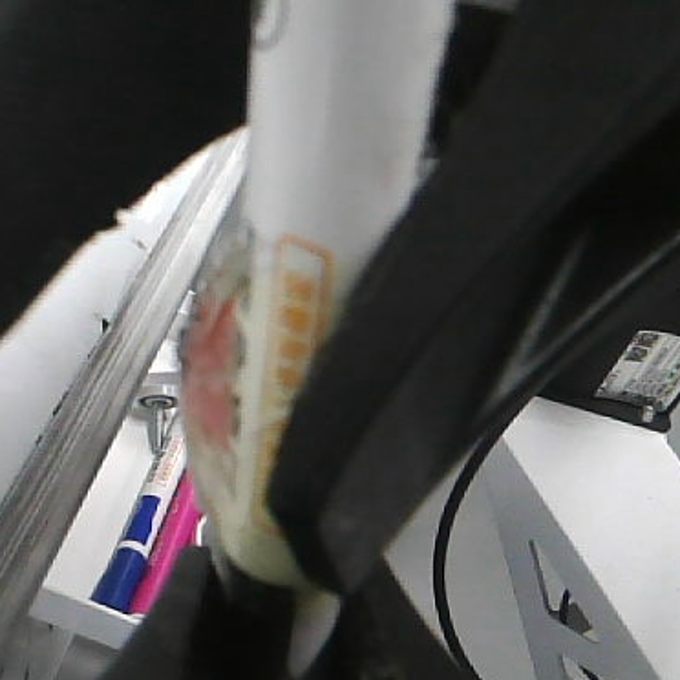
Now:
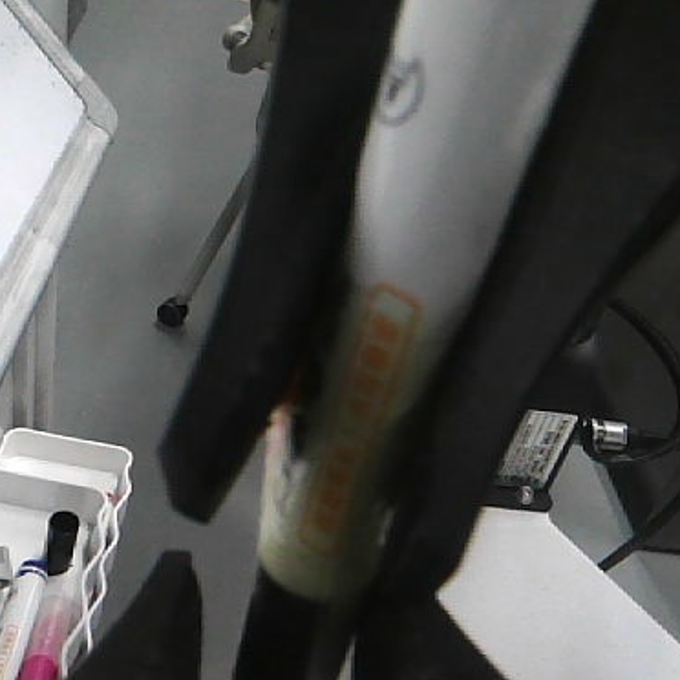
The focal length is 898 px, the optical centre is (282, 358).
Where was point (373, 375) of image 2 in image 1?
moved
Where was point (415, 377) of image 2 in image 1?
moved
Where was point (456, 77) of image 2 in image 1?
moved
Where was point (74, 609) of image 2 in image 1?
hidden
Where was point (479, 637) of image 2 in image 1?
[582, 527]
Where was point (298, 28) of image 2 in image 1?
moved
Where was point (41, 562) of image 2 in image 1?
hidden
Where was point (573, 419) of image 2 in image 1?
out of view
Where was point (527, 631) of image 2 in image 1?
[626, 531]
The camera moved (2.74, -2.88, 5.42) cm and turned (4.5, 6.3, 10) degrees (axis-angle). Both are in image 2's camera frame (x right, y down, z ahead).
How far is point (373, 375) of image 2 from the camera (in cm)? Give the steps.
Same point in image 1: it moved, so can't triangulate
Depth ~ 8.7 cm
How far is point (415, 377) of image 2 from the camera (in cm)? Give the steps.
Same point in image 1: it moved, so can't triangulate
Depth ~ 8.7 cm
